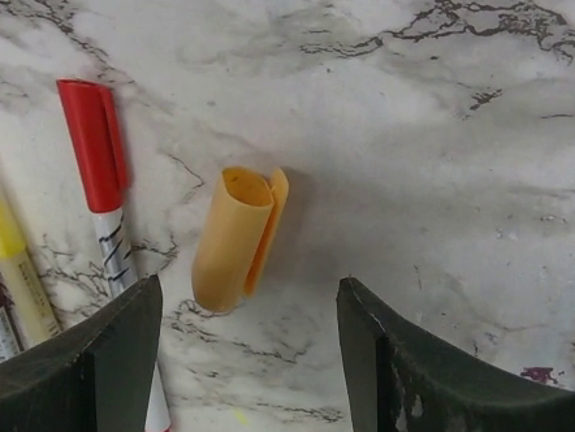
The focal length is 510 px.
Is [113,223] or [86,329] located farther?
[113,223]

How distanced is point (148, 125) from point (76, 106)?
22 millimetres

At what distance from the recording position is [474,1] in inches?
4.85

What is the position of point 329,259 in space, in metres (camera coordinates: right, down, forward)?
(0.013, 0.014, 0.158)

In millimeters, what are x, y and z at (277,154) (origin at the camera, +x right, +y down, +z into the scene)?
(-3, -18, 150)

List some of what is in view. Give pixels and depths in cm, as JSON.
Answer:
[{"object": "red-capped white pen", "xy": [108, 201], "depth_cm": 16.2}, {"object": "yellow-orange pen cap", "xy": [236, 237], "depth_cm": 14.1}]

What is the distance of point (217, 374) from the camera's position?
0.19 meters

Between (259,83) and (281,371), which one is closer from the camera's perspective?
(259,83)

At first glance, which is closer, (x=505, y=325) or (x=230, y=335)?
(x=505, y=325)

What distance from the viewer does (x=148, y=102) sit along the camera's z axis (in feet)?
0.51

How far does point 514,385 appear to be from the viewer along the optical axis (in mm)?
73

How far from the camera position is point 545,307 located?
0.15 m

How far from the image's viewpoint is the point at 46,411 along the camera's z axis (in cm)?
7.2

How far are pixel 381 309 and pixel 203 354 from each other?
0.09 meters

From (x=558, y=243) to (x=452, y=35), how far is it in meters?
0.06

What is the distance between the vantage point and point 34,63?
160 mm

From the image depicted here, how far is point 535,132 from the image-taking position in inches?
5.13

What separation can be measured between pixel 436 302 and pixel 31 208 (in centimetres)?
14.4
